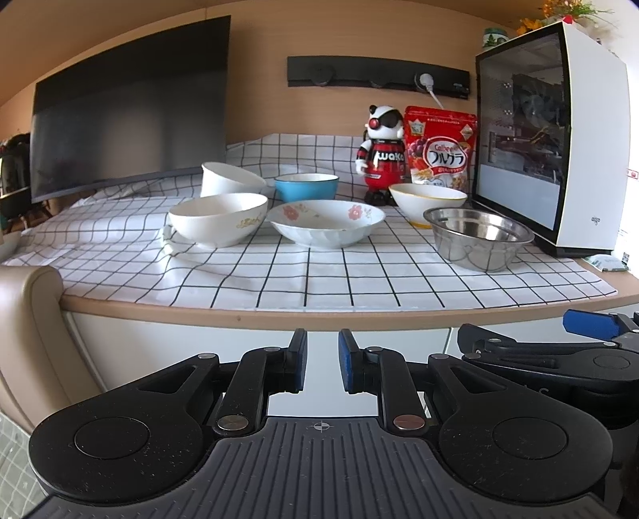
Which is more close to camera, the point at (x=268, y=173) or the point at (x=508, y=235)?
the point at (x=508, y=235)
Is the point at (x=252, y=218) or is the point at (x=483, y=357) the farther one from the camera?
the point at (x=252, y=218)
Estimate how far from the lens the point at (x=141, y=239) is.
0.477m
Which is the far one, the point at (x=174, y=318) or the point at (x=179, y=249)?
the point at (x=179, y=249)
